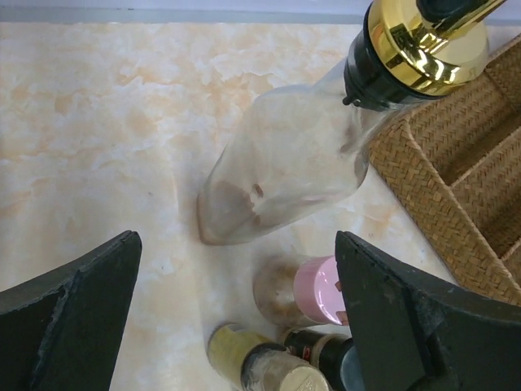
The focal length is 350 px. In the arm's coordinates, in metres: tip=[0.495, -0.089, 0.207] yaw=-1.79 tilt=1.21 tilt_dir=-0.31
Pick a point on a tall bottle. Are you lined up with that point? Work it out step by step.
Tall bottle: pixel (292, 155)
Where the gripper would land, going straight down: (187, 281)
Offset right in the picture ≈ 0.021 m
Offset up in the picture ≈ 0.035 m
Picture right, in the arm's axes = (cos(yaw), sin(yaw)) = (cos(-1.79), sin(-1.79)) = (-0.217, -0.976)
Picture up, in the arm's axes = (-sin(yaw), cos(yaw)) = (0.976, -0.217)
Move = offset right × picture right + offset up × picture up = 0.021 × (-0.217, -0.976) + 0.035 × (0.976, -0.217) = (0.030, -0.028) m
Target = tip + move = (0.495, -0.089) + (0.030, -0.028) = (0.525, -0.117) m
Length of the move = √(0.030² + (-0.028)²) = 0.041 m
Lined up (within 0.02 m)? 0.041 ≥ 0.02, so no
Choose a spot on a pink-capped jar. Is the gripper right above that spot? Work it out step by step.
Pink-capped jar: pixel (313, 289)
Where the gripper would land, going straight down: (187, 281)
Offset right in the picture ≈ 0.071 m
Offset up in the picture ≈ -0.013 m
Picture right, in the arm's axes = (cos(yaw), sin(yaw)) = (cos(-1.79), sin(-1.79)) = (-0.217, -0.976)
Picture up, in the arm's axes = (-sin(yaw), cos(yaw)) = (0.976, -0.217)
Move = offset right × picture right + offset up × picture up = 0.071 × (-0.217, -0.976) + (-0.013) × (0.976, -0.217) = (-0.028, -0.066) m
Target = tip + move = (0.495, -0.089) + (-0.028, -0.066) = (0.467, -0.155) m
Length of the move = √((-0.028)² + (-0.066)²) = 0.072 m
Lined up (within 0.02 m)? 0.072 ≥ 0.02, so no
